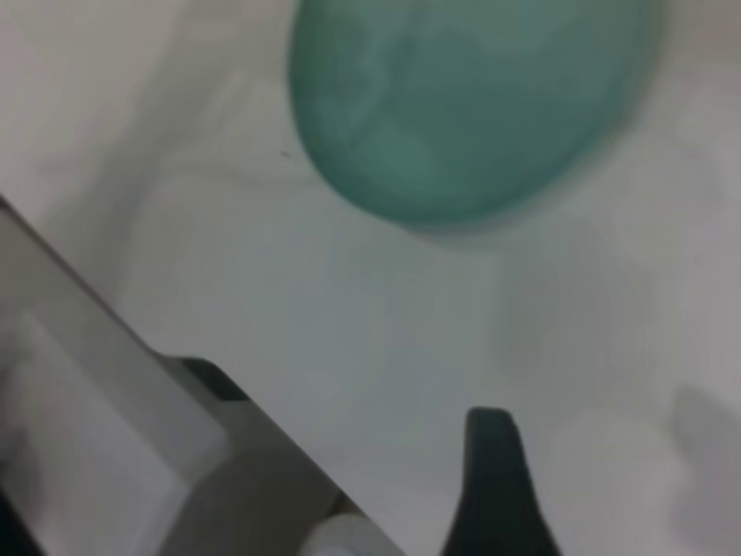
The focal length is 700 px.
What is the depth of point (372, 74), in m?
0.402
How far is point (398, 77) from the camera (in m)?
0.393
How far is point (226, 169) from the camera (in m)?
0.456
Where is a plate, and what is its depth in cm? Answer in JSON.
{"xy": [469, 104], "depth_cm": 36.7}
